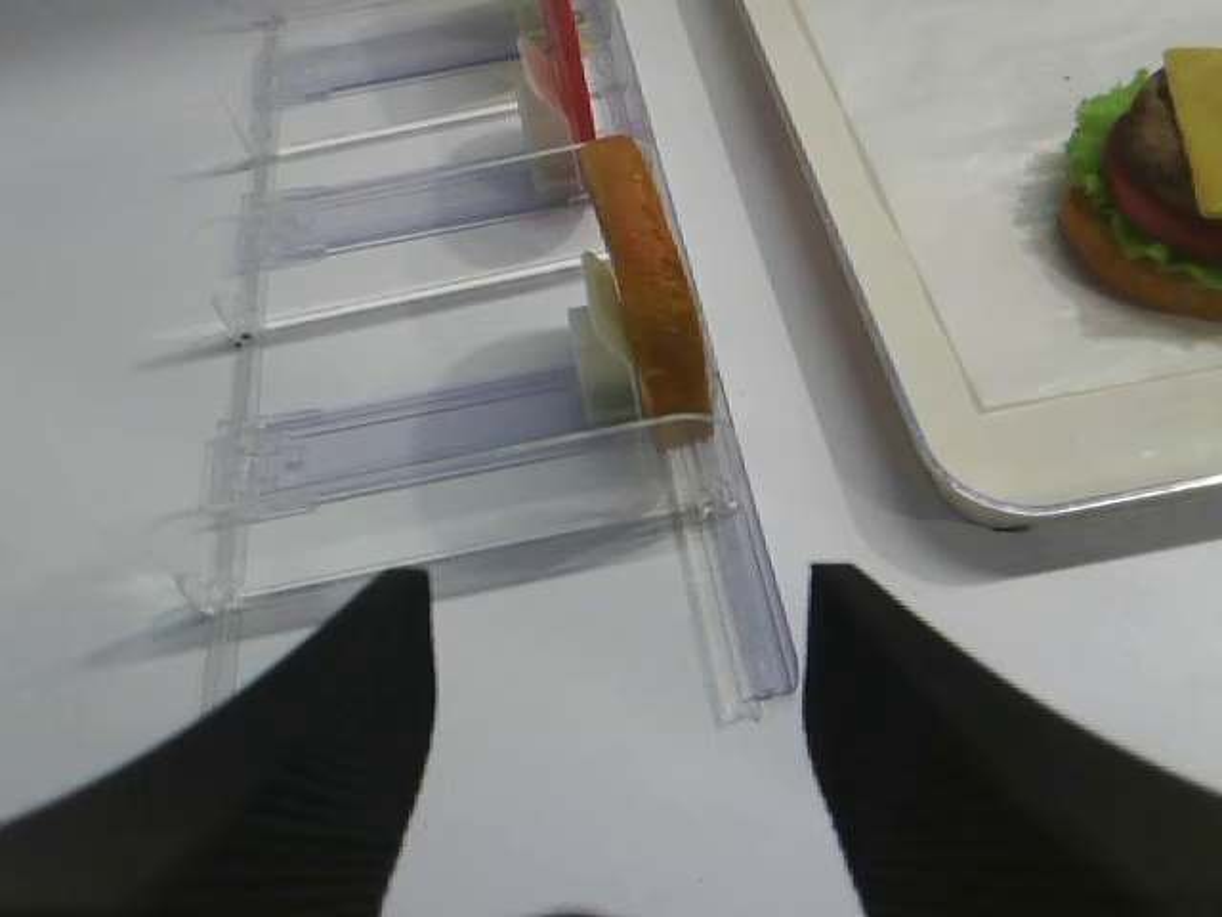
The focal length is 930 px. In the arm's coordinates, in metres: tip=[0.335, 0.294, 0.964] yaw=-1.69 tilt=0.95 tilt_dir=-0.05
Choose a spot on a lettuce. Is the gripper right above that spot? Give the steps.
Lettuce: at (1104, 109)
Spot straight below the gripper: (668, 839)
Offset right in the image: about 0.176 m
Offset up in the image: about 0.249 m
Image right, in the arm's axes = (cos(yaw), sin(yaw)) = (cos(-1.69), sin(-1.69)) = (-0.119, -0.993)
Image up, in the arm's axes = (-sin(yaw), cos(yaw)) = (0.993, -0.119)
Move = offset right * image right + offset up * image up = 0.176 * (-0.119, -0.993) + 0.249 * (0.993, -0.119) = (0.226, -0.204) m
New position = tip + move = (0.335, 0.294) + (0.226, -0.204) = (0.561, 0.090) m
Length of the move = sqrt(0.226^2 + (-0.204)^2) = 0.304 m
Lined up (within 0.02 m)? 0.304 >= 0.02, so no
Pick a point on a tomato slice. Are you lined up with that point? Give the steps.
Tomato slice: at (1194, 237)
Spot straight below the gripper: (668, 839)
Offset right in the image: about 0.181 m
Offset up in the image: about 0.175 m
Image right, in the arm's axes = (cos(yaw), sin(yaw)) = (cos(-1.69), sin(-1.69)) = (-0.119, -0.993)
Image up, in the arm's axes = (-sin(yaw), cos(yaw)) = (0.993, -0.119)
Move = offset right * image right + offset up * image up = 0.181 * (-0.119, -0.993) + 0.175 * (0.993, -0.119) = (0.152, -0.201) m
New position = tip + move = (0.335, 0.294) + (0.152, -0.201) = (0.487, 0.093) m
Length of the move = sqrt(0.152^2 + (-0.201)^2) = 0.252 m
Lined up (within 0.02 m)? 0.252 >= 0.02, so no
